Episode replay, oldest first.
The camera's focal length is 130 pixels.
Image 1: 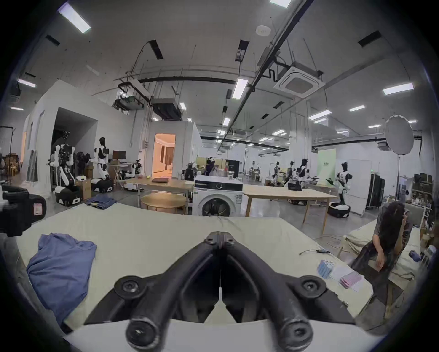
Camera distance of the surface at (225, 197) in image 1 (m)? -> 1.52 metres.
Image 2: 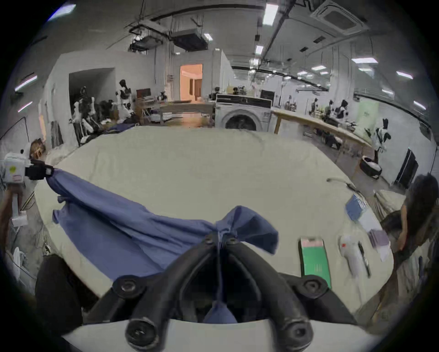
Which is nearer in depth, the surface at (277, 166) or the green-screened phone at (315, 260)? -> It's the green-screened phone at (315, 260).
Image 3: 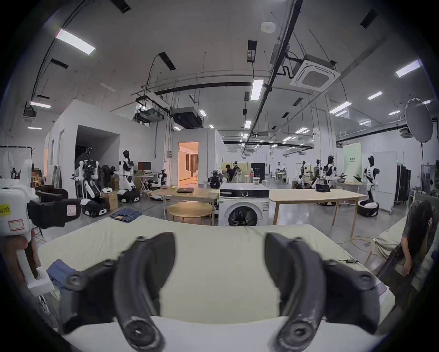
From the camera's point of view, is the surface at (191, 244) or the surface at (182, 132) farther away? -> Probably the surface at (182, 132).
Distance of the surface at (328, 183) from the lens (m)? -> The surface at (328, 183) sits about 3.18 metres away.
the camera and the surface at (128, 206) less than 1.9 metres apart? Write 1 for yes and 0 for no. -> 0
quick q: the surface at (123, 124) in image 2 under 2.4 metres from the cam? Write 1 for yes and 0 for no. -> 1
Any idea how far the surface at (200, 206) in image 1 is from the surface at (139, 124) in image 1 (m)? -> Approximately 5.80 metres.
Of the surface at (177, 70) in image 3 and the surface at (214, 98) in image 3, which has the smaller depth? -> That would be the surface at (177, 70) in image 3.
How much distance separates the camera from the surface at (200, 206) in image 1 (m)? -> Close to 1.51 metres.
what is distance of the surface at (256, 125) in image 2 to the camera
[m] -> 1.32 metres, roughly.
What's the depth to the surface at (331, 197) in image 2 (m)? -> That's 0.37 metres.
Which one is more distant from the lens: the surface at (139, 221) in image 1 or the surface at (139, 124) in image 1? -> Probably the surface at (139, 124) in image 1.
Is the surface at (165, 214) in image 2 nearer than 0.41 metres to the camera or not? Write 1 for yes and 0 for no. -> 1
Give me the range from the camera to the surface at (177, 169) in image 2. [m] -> It's about 0.47 metres away.
